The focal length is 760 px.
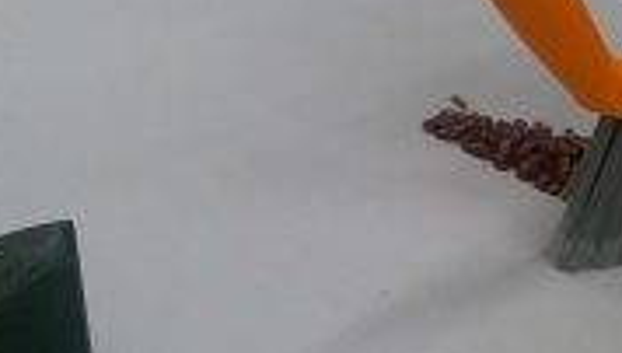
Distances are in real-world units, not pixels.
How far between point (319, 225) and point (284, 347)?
0.206 feet

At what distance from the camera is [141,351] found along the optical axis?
221 mm

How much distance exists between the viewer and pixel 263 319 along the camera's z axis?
0.776ft

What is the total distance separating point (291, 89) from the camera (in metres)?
0.36

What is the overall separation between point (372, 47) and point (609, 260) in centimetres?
18.5

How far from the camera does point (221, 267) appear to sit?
255 mm

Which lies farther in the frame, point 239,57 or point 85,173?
point 239,57

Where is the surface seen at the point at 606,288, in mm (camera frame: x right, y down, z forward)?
(109, 41, 269)

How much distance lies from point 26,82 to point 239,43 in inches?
4.17

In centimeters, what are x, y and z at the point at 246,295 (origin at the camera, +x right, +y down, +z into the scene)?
(-2.0, 3.8, 24.5)

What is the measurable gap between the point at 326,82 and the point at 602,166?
0.15 metres

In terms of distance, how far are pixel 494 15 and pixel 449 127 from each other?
0.16 meters

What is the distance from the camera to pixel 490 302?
0.839 feet

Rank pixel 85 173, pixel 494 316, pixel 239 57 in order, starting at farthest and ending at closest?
pixel 239 57
pixel 85 173
pixel 494 316

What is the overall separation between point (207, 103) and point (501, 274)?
15.1 cm

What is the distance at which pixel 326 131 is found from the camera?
13.20 inches

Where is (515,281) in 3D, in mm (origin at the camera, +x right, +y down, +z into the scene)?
(74, 38, 267)

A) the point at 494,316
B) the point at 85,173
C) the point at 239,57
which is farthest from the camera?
the point at 239,57

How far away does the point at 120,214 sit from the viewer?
0.890 feet

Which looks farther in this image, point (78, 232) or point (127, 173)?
point (127, 173)

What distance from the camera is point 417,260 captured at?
270 mm

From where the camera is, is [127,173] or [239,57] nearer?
[127,173]

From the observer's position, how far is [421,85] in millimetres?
384
